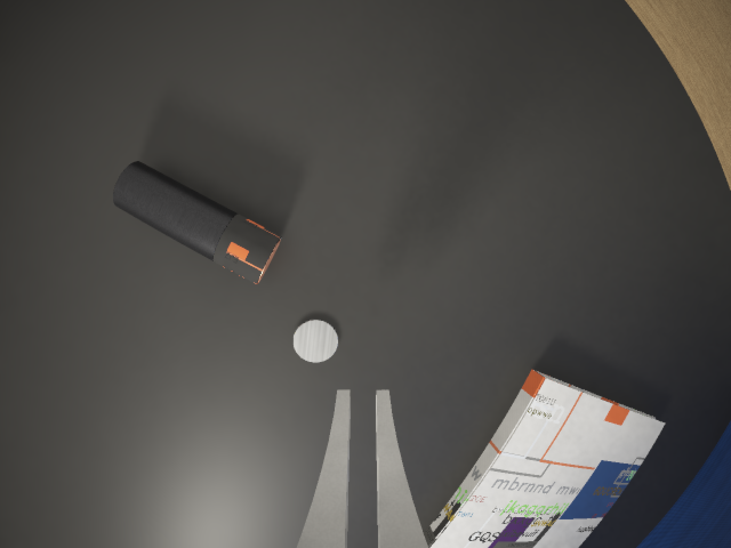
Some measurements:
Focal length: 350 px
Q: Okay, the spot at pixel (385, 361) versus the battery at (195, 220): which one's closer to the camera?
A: battery at (195, 220)
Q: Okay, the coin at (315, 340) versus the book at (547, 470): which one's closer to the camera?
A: coin
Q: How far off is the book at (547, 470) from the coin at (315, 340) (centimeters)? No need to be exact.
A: 16
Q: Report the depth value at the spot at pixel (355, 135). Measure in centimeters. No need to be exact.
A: 14
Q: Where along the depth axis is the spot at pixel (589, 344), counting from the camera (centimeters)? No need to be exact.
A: 18
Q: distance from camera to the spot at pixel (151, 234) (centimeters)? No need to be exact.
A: 13
